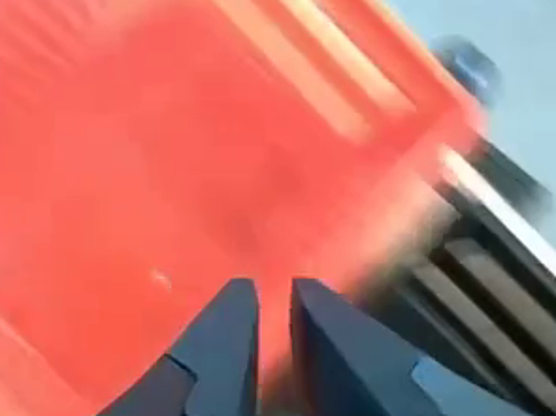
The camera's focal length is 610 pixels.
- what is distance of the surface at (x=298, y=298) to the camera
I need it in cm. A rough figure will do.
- ~10 cm
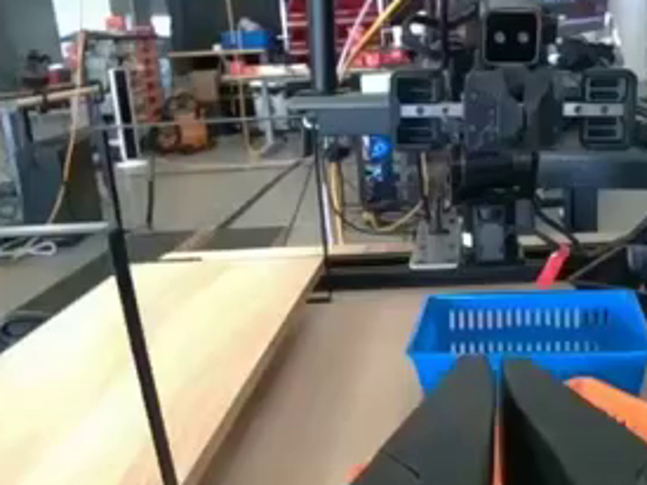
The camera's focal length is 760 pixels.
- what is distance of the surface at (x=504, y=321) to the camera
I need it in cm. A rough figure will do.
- ~58 cm
